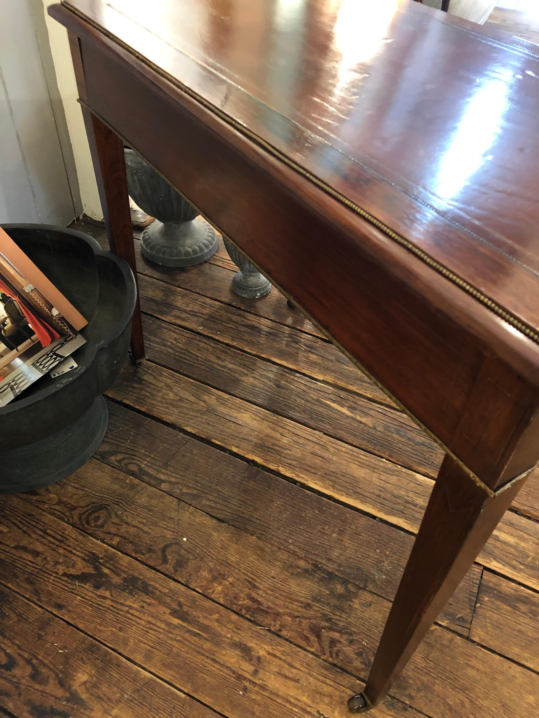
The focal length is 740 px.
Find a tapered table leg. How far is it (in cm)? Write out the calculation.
Position in the image: (435, 570)
Edges: (361, 712), (476, 484)
Apparent span = sqrt((476 - 361)^2 + (712 - 484)^2) = 255 px
True span: about 47.0 cm
Depth = focal length * true span / apparent span = 740 * 47.0 / 255 = 136.4 cm
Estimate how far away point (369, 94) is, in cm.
143.5
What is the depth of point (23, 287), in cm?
184.4
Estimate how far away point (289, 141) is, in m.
1.33
